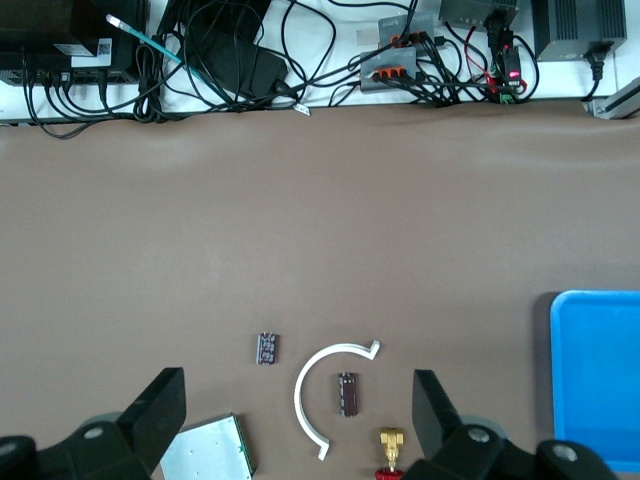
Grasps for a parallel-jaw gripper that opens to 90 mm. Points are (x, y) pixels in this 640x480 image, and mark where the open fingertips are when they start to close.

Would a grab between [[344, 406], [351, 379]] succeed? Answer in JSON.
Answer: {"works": false, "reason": "too_narrow"}

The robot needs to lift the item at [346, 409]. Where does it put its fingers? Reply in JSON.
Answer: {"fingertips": [[333, 394], [361, 391]]}

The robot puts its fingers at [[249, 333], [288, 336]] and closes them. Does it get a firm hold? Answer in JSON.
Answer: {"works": true}

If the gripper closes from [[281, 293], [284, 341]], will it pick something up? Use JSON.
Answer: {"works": false, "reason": "misses"}

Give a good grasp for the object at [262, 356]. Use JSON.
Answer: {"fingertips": [[254, 346], [282, 347]]}

